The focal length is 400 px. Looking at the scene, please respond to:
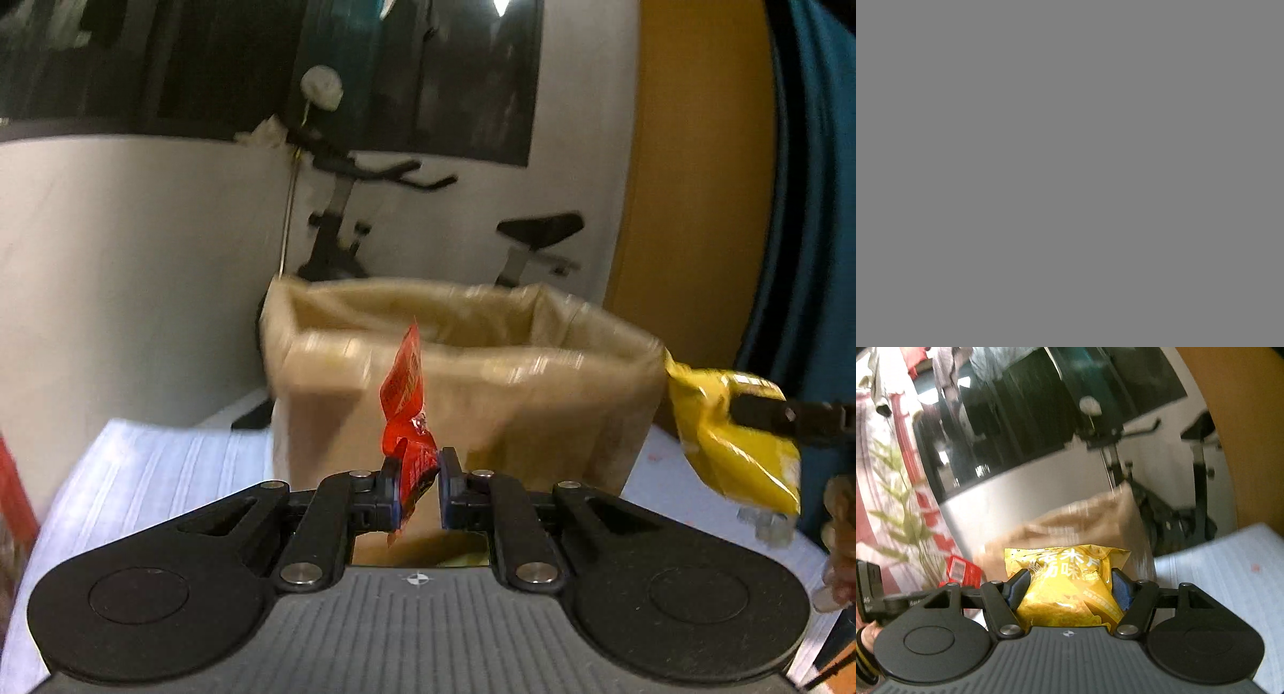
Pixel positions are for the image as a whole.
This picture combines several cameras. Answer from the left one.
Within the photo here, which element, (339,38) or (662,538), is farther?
(339,38)

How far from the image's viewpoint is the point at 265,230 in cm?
139.7

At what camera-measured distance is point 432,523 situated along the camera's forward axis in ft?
0.83

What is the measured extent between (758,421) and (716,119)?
27.22 inches

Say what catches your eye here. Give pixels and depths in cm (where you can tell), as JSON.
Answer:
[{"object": "exercise bike", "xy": [331, 236], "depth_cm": 119.2}, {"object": "small red snack packet", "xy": [408, 395], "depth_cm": 12.8}, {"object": "pale striped cloth", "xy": [161, 454], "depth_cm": 41.1}, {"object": "red box", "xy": [14, 491]}, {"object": "yellow bag", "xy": [733, 433], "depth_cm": 16.0}, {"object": "tan fabric bin", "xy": [482, 395], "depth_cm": 22.1}]

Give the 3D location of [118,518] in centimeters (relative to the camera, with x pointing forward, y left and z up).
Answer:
(29.7, 31.4, -16.7)

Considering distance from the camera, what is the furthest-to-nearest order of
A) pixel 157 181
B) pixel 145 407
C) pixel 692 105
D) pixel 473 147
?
pixel 473 147 → pixel 145 407 → pixel 157 181 → pixel 692 105

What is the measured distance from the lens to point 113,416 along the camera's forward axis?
2.937ft

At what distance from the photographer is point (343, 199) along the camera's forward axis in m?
1.15

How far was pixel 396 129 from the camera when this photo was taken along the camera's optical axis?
1410 millimetres

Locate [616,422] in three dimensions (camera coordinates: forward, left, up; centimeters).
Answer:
(27.4, -14.5, -4.9)

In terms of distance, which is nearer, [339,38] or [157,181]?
[157,181]

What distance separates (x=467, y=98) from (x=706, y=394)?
4.741ft

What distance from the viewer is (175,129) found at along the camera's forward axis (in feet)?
3.13

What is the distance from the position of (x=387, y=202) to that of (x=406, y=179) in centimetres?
12.5

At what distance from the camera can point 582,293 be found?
1228 millimetres

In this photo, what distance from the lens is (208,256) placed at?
1166 millimetres

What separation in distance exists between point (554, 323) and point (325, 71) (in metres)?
1.57
